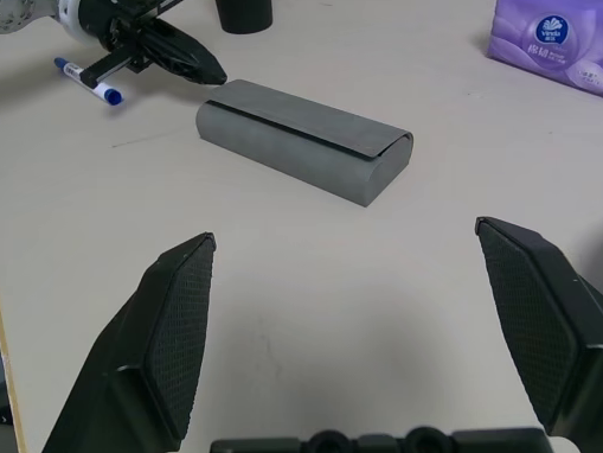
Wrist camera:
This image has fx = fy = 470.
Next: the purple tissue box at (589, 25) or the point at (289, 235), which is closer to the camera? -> The point at (289, 235).
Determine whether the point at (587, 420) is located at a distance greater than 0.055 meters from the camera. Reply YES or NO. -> YES.
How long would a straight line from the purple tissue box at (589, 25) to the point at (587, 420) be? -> 0.376 meters.
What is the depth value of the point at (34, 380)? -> 0.224 meters.
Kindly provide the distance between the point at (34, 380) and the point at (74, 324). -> 0.032 meters.
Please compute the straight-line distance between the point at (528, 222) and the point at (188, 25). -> 0.464 meters.
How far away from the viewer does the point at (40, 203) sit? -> 0.329 meters.
